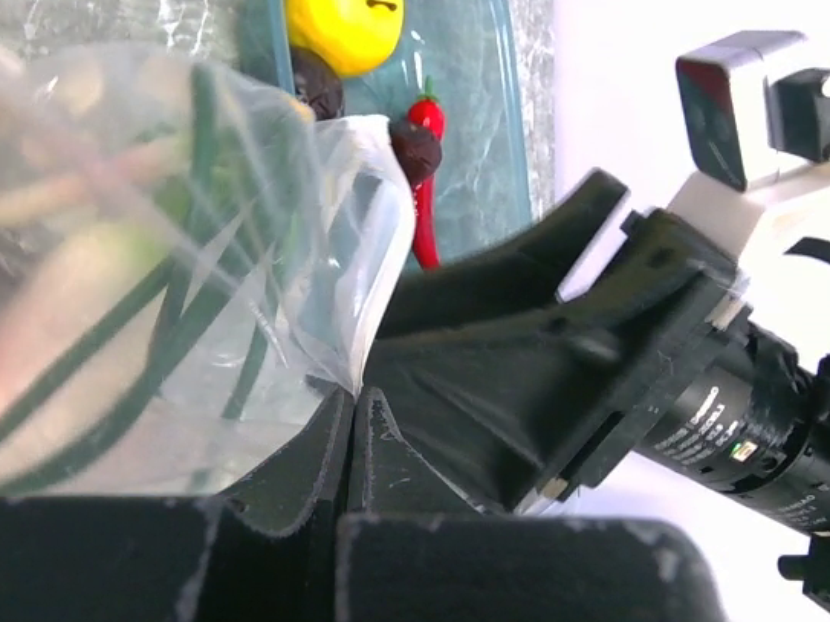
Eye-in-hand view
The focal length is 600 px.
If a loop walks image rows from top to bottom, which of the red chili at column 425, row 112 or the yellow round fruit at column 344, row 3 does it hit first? The yellow round fruit
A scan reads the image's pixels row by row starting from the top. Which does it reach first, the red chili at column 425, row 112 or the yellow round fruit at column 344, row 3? The yellow round fruit
